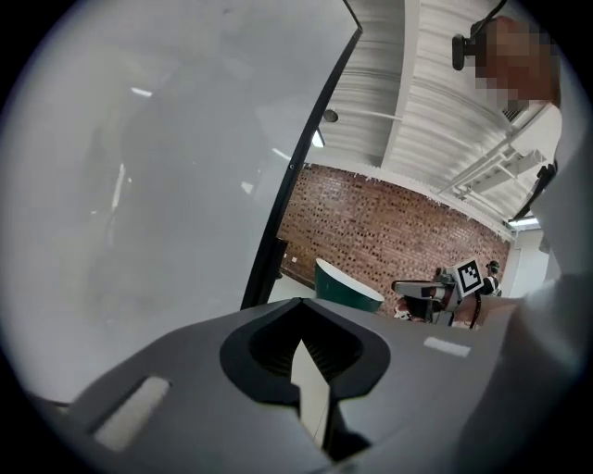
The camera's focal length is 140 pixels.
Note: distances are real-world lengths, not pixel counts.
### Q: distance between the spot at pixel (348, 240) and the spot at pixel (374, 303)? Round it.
I'd say 111 centimeters.

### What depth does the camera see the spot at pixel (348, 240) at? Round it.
Somewhere near 237 centimeters.

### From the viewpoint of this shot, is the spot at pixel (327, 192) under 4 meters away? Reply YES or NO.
YES.

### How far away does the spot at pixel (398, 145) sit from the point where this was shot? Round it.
About 167 centimeters.

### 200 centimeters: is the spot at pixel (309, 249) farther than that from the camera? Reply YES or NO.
YES.

